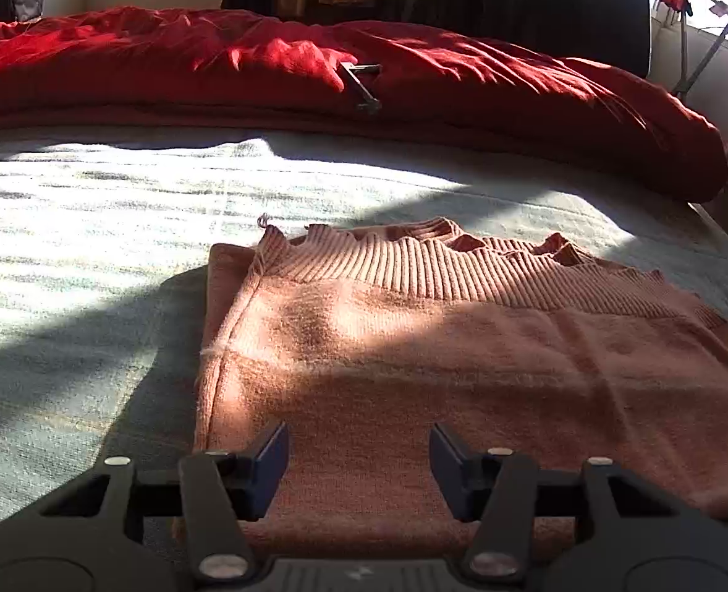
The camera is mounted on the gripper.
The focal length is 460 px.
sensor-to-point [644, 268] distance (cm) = 47.2
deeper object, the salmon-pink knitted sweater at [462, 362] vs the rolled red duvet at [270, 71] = rolled red duvet
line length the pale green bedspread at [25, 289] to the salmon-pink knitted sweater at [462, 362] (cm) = 32.9
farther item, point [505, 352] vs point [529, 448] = point [505, 352]
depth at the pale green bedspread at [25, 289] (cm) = 29.2
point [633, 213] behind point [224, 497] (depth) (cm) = 53.5
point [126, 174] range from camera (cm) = 46.1
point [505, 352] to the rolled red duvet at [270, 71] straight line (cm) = 53.3
